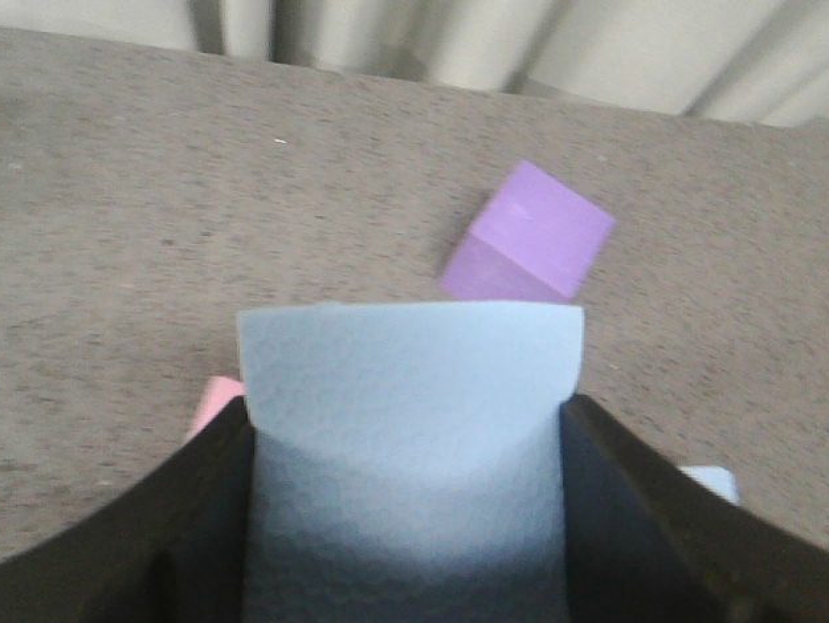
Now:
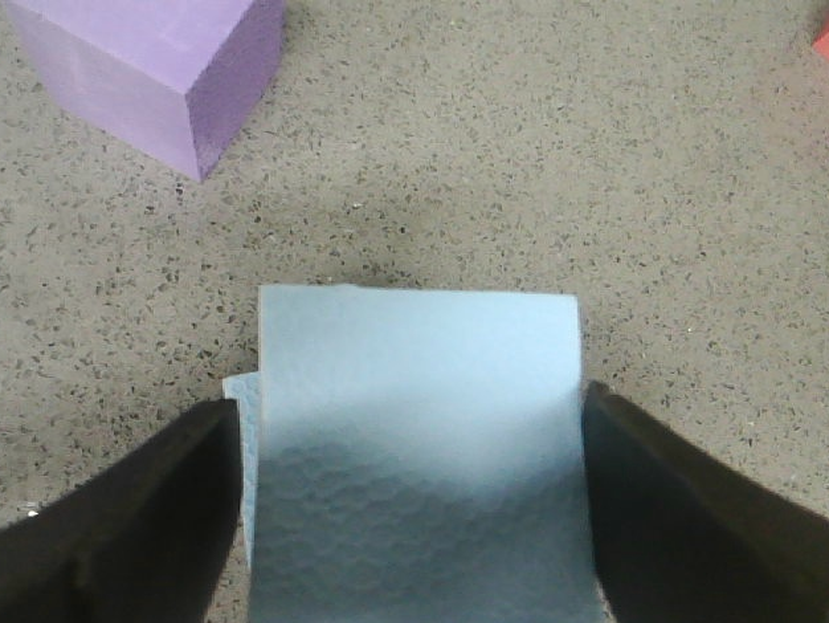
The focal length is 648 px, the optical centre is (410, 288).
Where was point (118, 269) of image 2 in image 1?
hidden
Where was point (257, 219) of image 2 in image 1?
hidden
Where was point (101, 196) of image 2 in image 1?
hidden
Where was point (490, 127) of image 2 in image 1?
[699, 324]
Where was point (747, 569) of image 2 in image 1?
on the gripper
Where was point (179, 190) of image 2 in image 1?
hidden
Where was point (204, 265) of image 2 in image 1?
hidden
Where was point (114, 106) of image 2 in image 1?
[496, 296]
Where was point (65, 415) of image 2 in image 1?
hidden
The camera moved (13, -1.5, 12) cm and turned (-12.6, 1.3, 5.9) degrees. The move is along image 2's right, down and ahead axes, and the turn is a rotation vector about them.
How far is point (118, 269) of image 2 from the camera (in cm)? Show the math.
In image 1: hidden, so can't triangulate
Depth: about 22.4 cm
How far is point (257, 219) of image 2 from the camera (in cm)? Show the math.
In image 1: hidden, so can't triangulate
Depth: about 24.1 cm
